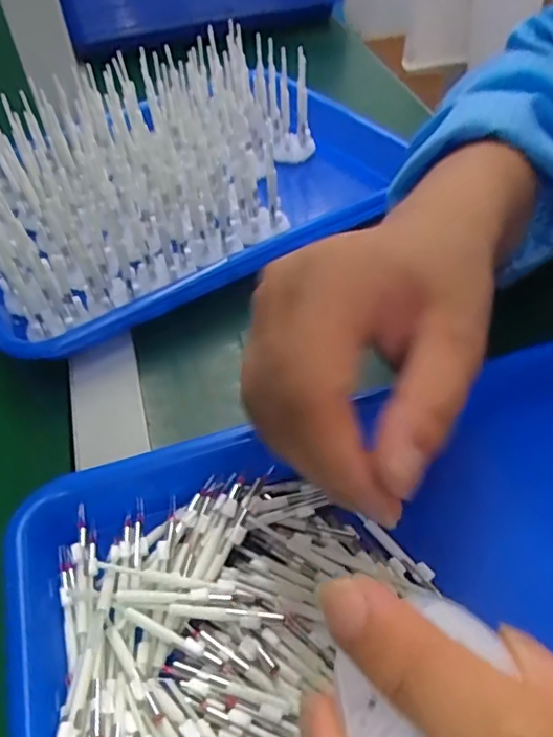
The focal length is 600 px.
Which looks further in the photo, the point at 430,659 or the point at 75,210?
the point at 75,210

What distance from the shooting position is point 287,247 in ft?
1.32

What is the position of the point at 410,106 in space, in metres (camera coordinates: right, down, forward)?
(0.185, -0.356, 0.870)

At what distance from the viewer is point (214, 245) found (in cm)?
42.3

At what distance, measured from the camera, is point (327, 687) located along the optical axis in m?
0.20

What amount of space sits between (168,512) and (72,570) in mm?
50

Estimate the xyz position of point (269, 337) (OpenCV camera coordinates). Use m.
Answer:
(-0.002, -0.010, 0.209)

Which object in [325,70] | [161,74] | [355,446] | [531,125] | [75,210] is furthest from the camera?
[325,70]

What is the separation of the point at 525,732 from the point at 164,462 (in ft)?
0.68

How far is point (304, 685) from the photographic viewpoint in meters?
0.21

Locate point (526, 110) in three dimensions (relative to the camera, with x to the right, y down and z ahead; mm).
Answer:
(119, -121, 300)

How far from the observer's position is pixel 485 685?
99mm

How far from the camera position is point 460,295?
0.21 meters

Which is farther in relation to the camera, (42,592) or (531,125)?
(531,125)

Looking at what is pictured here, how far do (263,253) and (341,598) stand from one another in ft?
0.99

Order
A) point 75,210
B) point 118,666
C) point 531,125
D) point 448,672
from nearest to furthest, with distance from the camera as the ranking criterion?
1. point 448,672
2. point 118,666
3. point 531,125
4. point 75,210

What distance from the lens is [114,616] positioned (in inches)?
9.26

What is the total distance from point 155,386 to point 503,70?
25.7cm

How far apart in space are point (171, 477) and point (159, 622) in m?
0.07

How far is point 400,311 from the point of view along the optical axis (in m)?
0.20

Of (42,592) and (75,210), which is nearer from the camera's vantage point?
(42,592)

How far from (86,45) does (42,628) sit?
2.012 ft

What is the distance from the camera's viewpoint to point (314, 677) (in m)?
0.21
